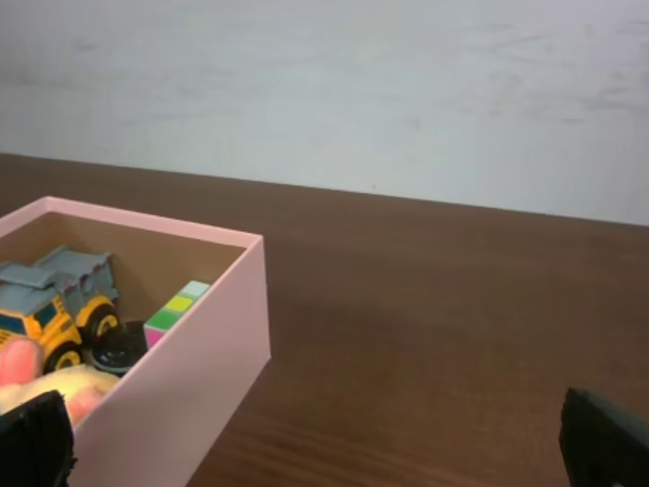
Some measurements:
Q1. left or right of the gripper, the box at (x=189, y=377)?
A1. left

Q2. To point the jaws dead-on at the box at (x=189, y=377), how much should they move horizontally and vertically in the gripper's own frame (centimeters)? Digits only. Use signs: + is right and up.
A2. (-6.0, -9.8)

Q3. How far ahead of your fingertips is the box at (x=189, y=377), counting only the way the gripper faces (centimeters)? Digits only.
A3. 12.7

